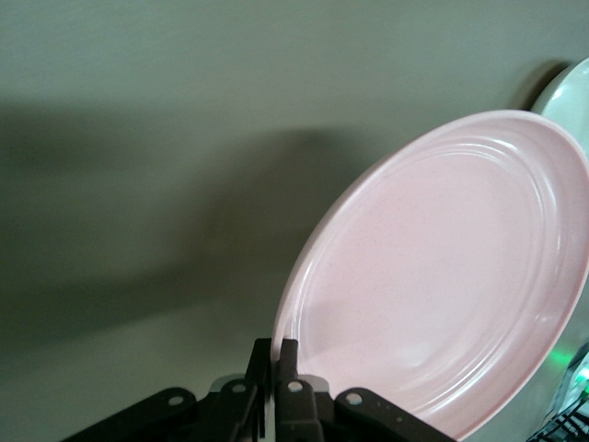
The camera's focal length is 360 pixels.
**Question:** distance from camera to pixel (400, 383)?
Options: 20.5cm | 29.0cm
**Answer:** 20.5cm

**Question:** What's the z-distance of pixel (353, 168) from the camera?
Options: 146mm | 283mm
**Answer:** 283mm

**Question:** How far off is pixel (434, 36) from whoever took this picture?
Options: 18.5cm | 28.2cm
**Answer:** 28.2cm

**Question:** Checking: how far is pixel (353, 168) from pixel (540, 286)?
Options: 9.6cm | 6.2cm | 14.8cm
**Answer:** 14.8cm

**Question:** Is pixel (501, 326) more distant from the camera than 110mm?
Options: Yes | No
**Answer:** Yes

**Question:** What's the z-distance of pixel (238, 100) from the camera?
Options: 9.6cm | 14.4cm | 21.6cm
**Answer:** 21.6cm

